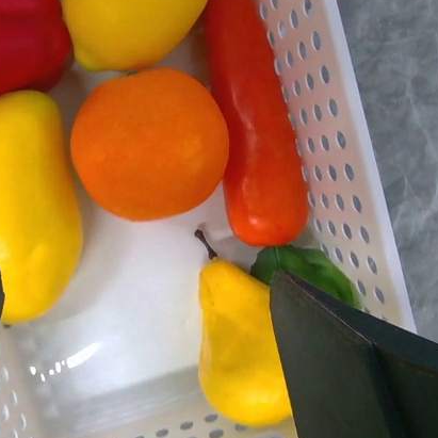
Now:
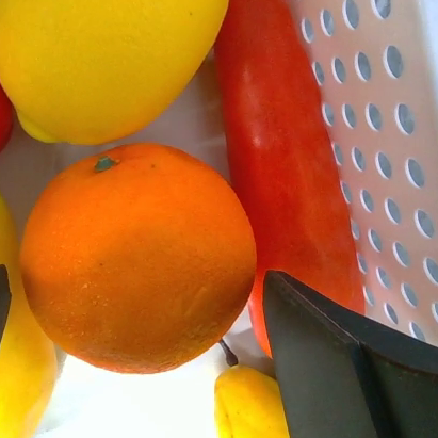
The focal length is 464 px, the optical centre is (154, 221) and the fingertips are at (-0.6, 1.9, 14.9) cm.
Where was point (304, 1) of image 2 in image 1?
out of view
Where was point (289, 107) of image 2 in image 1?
[252, 61]
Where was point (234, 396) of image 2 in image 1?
[215, 273]
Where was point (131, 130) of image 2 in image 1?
[149, 60]
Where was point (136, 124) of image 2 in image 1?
[153, 55]
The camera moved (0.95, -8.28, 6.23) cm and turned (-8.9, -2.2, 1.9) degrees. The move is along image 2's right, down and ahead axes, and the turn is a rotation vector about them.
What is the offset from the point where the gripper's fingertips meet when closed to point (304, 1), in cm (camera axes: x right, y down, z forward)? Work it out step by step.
In image 1: out of view, so can't triangulate
Estimated depth: about 15.0 cm
Right of the camera = (x - centre x) * depth / focal length = (304 - 154) * 15.0 / 464 = 4.8 cm
Down from the camera = (y - centre y) * depth / focal length = (1 - 221) * 15.0 / 464 = -7.1 cm
From the fingertips = (right, down, depth) - fingertips = (4.8, -7.1, 15.0) - (-0.6, 1.9, 14.9) = (5.4, -9.0, 0.1) cm
Would the fingertips close on that exact spot? no
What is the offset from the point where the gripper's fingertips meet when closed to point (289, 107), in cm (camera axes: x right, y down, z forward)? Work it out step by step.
In image 1: (252, 61)
Lens distortion: small
Without the rotation = (252, 61) rotated by (8.9, 2.2, -1.9) degrees = (271, -31)
Parallax in y = -31 - 107 = -138 px
Pixels from centre = -31 - 221 = -252 px
Depth = (focal length * move down - pixels from centre * move ahead) / parallax = (464 * (-8.28) - (-252) * 6.23) / (-138) = (-3841.92 - (-1569.96)) / (-138) = -2271.96 / (-138) = 16.5 cm
Right of the camera = (x - centre x) * depth / focal length = (289 - 154) * 16.5 / 464 = 4.8 cm
Down from the camera = (y - centre y) * depth / focal length = (107 - 221) * 16.5 / 464 = -4.1 cm
From the fingertips = (right, down, depth) - fingertips = (4.8, -4.1, 16.5) - (-0.6, 1.9, 14.9) = (5.4, -6.0, 1.6) cm
Would the fingertips close on that exact spot? no
